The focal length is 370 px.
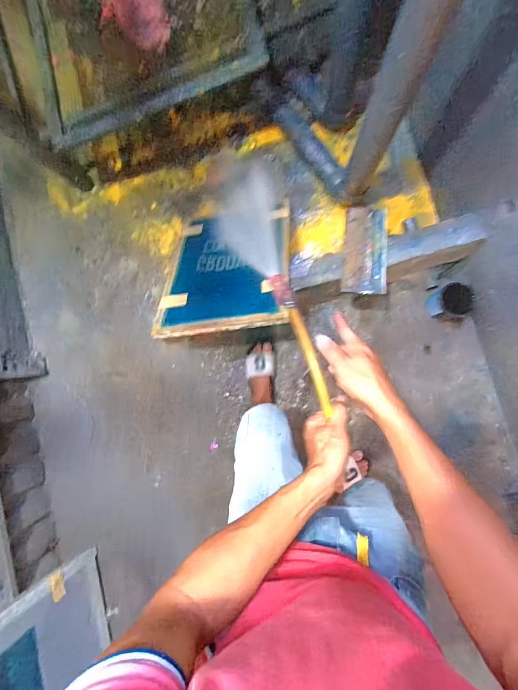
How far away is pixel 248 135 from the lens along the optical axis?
4.555ft

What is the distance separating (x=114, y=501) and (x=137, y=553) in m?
0.207

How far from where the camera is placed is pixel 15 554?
46.66 inches

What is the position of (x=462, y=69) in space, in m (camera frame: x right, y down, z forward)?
(0.501, -0.677, 0.910)

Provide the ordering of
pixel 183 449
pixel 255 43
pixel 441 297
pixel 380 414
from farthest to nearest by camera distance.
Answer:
pixel 183 449, pixel 441 297, pixel 255 43, pixel 380 414

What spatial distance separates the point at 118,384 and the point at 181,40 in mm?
1120

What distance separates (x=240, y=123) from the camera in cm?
137.2

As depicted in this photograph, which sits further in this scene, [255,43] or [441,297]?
[441,297]

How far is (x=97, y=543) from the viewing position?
4.596 ft

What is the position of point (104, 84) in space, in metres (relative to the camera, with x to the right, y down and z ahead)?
(-0.550, -0.928, 1.318)

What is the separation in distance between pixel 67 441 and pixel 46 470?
12.7 centimetres

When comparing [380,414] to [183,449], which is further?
[183,449]

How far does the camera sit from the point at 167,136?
1.402m

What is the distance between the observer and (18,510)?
124.0cm

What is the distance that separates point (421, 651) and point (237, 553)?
0.197m

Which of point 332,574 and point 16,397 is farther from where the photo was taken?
point 16,397

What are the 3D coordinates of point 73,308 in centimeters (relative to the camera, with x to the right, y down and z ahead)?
(-72.1, -14.1, 143.7)

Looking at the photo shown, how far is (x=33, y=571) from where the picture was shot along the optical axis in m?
1.244

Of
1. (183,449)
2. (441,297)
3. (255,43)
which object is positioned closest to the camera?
(255,43)

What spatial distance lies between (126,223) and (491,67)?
118.6cm

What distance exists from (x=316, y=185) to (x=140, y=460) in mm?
1209

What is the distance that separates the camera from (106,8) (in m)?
1.150

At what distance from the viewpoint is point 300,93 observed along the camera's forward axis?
51.83 inches
